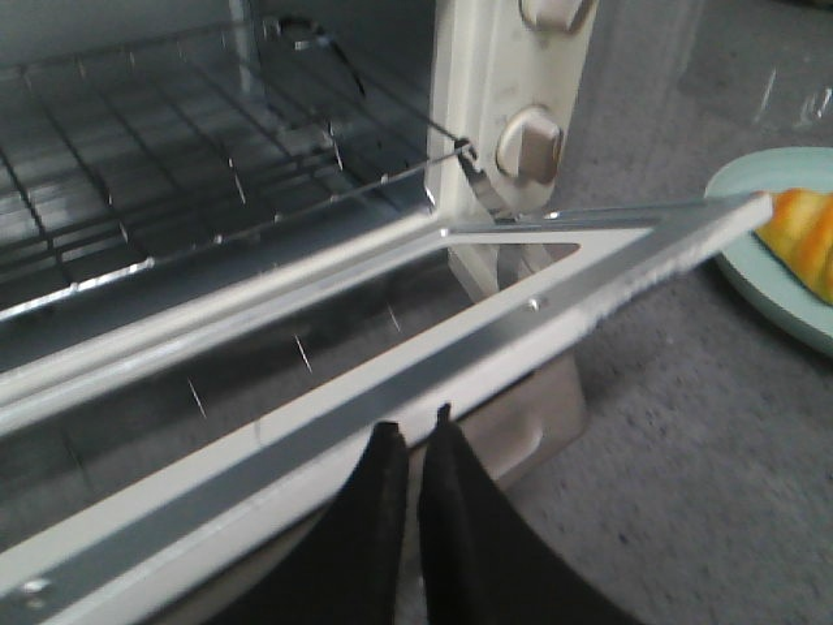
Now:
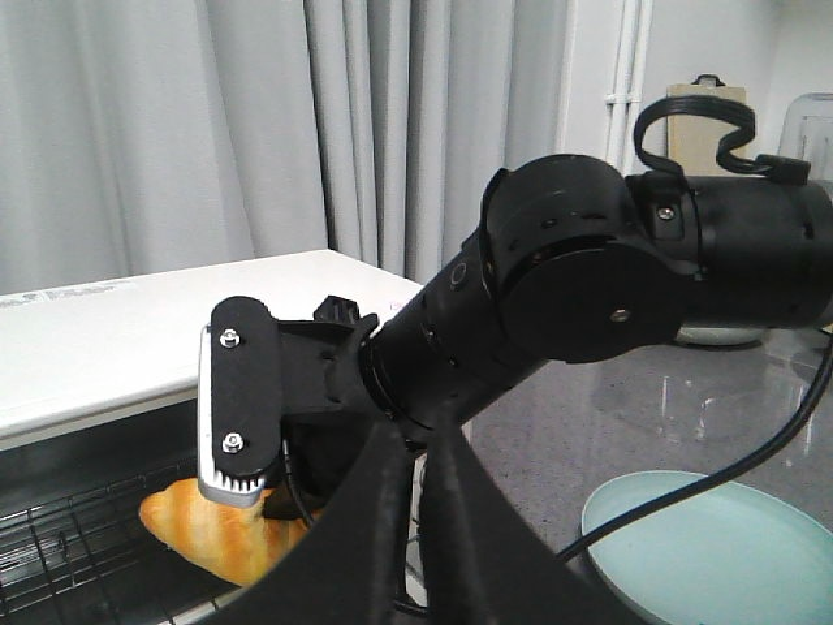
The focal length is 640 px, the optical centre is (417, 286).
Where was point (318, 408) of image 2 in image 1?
out of view
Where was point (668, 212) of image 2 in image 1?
moved
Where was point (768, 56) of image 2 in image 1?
out of view
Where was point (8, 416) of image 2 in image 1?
out of view
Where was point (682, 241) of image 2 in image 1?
moved
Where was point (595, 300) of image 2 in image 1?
moved
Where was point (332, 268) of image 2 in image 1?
out of view
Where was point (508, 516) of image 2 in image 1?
on the gripper
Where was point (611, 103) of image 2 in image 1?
out of view
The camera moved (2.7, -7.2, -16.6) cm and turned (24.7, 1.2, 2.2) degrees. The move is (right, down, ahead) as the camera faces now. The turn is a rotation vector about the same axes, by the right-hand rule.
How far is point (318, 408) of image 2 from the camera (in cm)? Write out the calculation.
Match in image 1: out of view, so can't triangulate
Depth ≈ 23.9 cm
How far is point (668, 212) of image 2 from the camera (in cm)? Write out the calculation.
Match in image 1: it moved, so can't triangulate
Depth ≈ 20.2 cm
